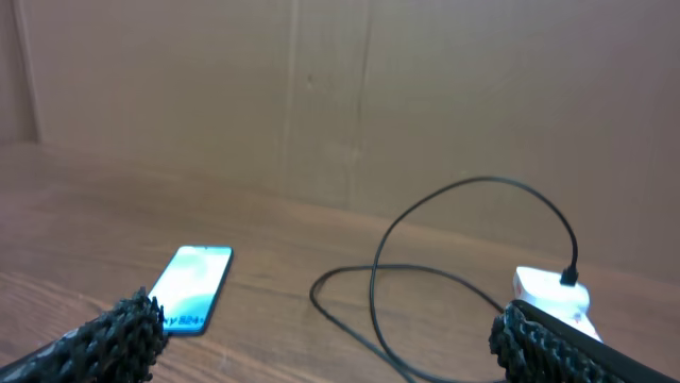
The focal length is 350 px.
What's the camera's distance to point (206, 333)?
It's 0.347 meters away.

Now determine: the brown cardboard wall at (340, 96) or the socket at (553, 295), which is farther from the camera?
My answer is the brown cardboard wall.

Judging from the image, how far is the brown cardboard wall at (340, 96) from point (645, 283)?
0.558 meters or so.

Find the depth of point (502, 31).
0.512 meters.

